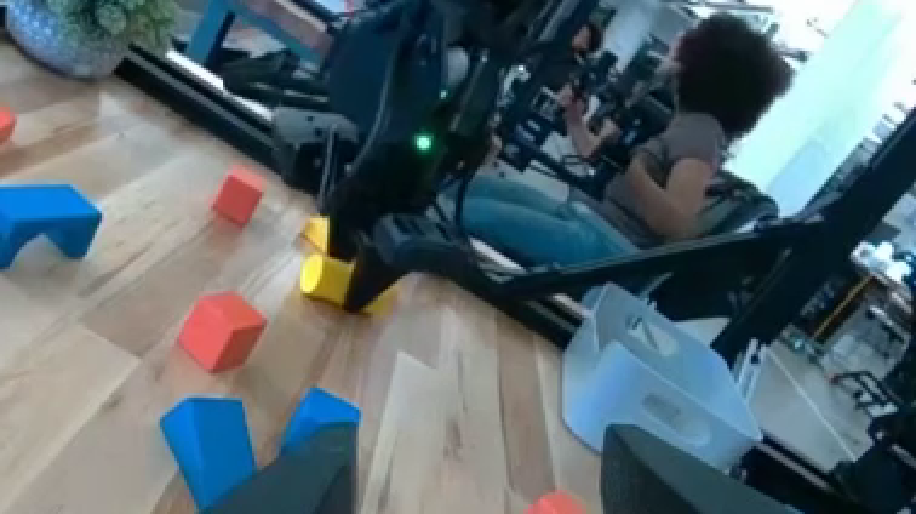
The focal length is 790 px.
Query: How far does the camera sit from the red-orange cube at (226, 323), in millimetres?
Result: around 414 mm
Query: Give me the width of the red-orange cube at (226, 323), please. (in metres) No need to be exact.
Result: around 0.04 m
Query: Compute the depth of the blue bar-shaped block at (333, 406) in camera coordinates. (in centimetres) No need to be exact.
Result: around 40 cm
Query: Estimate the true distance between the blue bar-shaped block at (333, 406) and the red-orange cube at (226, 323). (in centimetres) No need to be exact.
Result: around 7 cm
